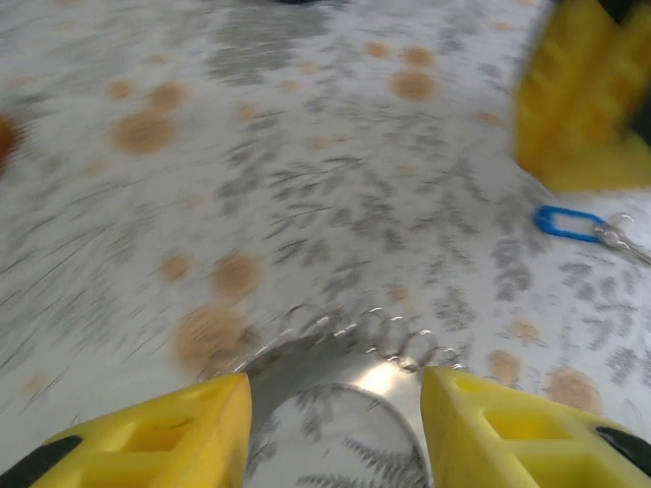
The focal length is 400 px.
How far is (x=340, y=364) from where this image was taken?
0.702 ft

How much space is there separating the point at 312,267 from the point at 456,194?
0.12 meters

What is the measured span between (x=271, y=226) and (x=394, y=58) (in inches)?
8.08

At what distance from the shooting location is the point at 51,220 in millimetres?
252

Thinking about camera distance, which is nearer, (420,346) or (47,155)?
(420,346)

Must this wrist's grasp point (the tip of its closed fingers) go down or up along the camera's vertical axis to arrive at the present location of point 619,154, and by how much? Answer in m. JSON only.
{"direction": "up", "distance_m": 0.063}

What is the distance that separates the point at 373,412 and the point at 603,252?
186 mm

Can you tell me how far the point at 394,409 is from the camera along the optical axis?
0.668ft

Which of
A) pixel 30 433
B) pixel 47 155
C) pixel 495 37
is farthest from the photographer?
pixel 495 37

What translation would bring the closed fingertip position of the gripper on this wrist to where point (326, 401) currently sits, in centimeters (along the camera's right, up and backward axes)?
(-0.3, -4.7, -11.1)

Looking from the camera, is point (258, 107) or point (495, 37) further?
point (495, 37)

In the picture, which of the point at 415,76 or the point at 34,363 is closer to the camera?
the point at 34,363

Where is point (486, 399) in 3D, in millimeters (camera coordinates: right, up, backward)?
(29, -29, -73)

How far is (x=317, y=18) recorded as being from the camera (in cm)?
37.9

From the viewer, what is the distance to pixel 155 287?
0.760ft

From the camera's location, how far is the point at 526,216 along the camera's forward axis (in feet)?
0.89

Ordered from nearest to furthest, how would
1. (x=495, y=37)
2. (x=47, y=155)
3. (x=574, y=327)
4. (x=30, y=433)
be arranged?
(x=30, y=433)
(x=574, y=327)
(x=47, y=155)
(x=495, y=37)

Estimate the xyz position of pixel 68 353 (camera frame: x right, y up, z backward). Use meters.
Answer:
(-0.140, -0.058, -0.210)

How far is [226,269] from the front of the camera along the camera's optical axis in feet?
0.79

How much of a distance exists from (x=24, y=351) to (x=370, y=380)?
186mm

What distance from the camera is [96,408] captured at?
0.20 m

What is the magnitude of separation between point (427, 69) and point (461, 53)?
0.04 meters

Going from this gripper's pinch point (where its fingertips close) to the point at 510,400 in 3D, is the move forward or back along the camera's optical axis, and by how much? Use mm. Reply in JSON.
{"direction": "back", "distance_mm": 21}

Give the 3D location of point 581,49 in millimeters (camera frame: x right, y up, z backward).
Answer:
(90, 70, -140)

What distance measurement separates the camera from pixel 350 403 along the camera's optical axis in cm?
20.5

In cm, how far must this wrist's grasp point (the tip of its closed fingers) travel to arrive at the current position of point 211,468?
3.5

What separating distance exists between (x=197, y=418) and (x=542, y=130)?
0.512 ft
